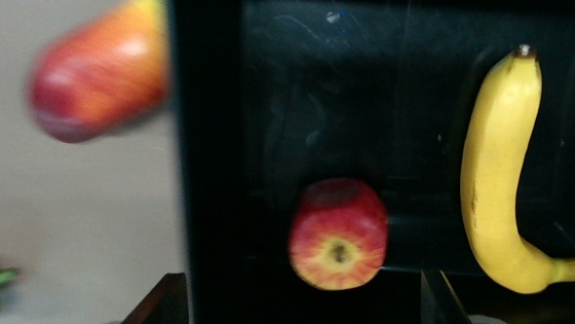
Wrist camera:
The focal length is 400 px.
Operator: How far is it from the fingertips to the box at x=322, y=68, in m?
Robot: It's 0.157 meters.
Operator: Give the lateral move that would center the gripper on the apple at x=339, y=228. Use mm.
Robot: Estimate: 15 millimeters to the right.
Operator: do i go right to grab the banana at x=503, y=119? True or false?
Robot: true
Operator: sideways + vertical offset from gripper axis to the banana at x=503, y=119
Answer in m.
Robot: You'd move 0.120 meters to the right and 0.061 meters up.
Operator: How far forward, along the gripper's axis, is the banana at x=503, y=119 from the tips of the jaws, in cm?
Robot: That'd be 9.6 centimeters.
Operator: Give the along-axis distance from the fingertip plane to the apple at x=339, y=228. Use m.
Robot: Something like 0.086 meters.
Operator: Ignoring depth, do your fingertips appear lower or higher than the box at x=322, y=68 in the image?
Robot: The fingertips are lower in the image.
